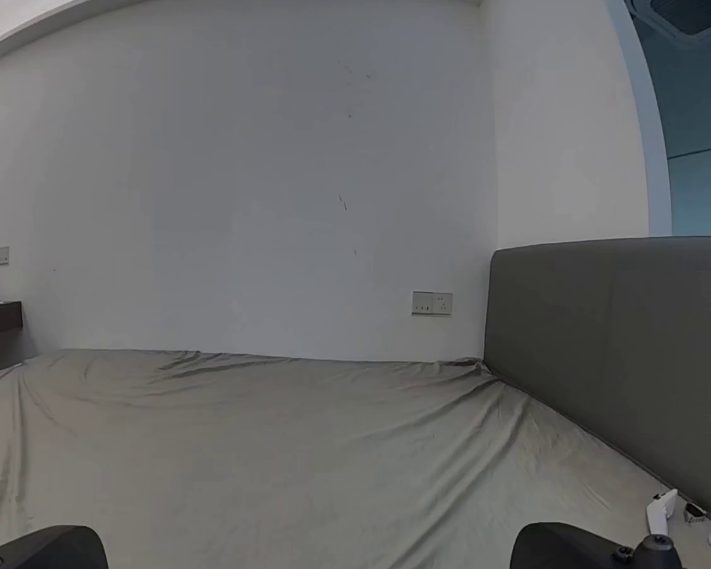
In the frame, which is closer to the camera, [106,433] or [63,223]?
[106,433]

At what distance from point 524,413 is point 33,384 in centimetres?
156.1

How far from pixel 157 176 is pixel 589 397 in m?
1.763

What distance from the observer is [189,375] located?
1.086 metres

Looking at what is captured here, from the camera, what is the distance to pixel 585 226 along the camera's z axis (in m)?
0.963

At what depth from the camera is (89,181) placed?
1340 mm

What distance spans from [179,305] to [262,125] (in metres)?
0.849

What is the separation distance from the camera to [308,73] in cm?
144.3

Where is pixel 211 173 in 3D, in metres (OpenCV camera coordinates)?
(-0.590, -0.493, 1.408)

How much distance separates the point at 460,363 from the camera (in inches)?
59.00

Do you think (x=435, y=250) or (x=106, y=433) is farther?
(x=435, y=250)

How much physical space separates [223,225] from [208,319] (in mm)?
400

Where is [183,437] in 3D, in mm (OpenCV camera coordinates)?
(-367, 318, 652)

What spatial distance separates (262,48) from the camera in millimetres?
1422

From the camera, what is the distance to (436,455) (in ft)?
2.184

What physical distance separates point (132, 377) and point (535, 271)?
1.410 m

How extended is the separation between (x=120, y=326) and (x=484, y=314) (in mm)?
1630

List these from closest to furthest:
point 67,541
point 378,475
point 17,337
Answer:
1. point 67,541
2. point 378,475
3. point 17,337

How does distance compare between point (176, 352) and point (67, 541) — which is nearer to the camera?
point (67, 541)

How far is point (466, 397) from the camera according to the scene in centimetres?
104.1

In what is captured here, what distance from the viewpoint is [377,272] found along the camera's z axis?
4.863 ft

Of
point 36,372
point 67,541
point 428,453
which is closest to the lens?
point 67,541

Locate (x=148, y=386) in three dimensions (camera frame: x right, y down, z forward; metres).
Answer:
(-0.636, 0.296, 0.942)
